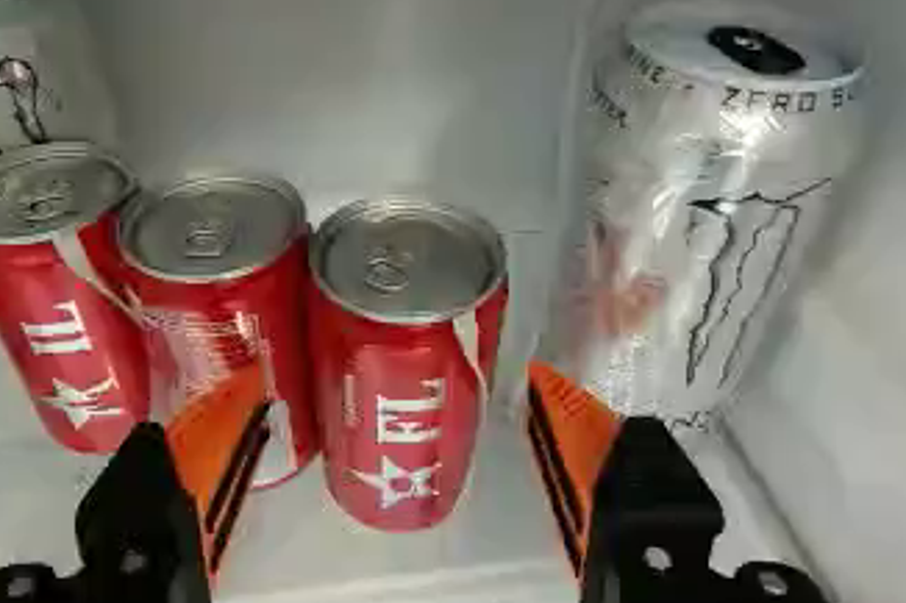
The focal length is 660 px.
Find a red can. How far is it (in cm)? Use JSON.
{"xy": [407, 354], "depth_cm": 17.0}
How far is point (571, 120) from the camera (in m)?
0.361
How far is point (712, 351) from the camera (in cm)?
18.9
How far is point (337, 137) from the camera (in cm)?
34.3
